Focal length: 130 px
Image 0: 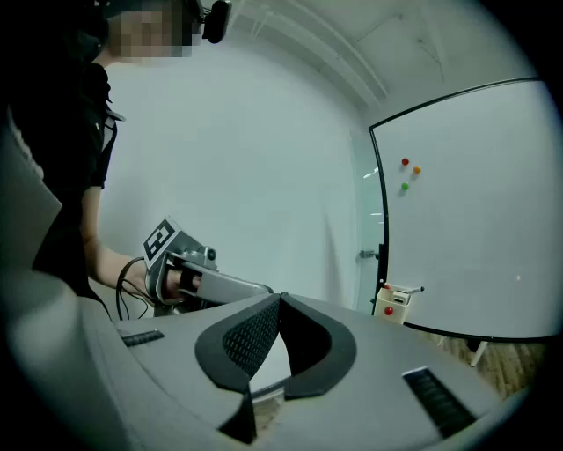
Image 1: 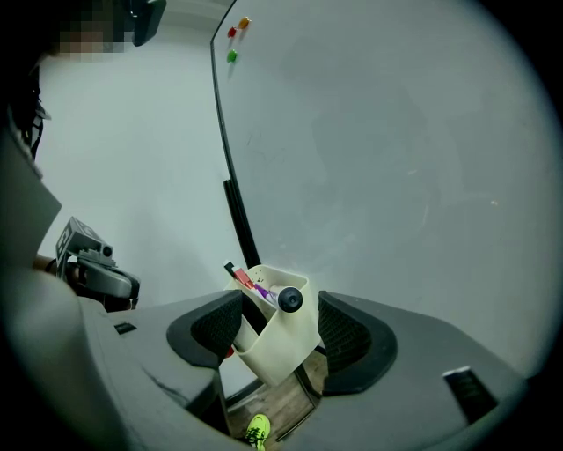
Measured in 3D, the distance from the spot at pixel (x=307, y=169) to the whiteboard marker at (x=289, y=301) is 10.5 cm.
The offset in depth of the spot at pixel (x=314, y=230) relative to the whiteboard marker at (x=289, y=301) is 4.6 cm.
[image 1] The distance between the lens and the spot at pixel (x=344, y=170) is 8.8 cm.
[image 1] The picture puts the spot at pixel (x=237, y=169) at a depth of 20.6 cm.
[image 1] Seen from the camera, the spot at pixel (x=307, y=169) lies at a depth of 11.2 cm.
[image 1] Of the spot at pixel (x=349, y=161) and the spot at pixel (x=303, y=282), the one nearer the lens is the spot at pixel (x=349, y=161).
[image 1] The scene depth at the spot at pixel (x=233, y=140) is 19.5 cm.
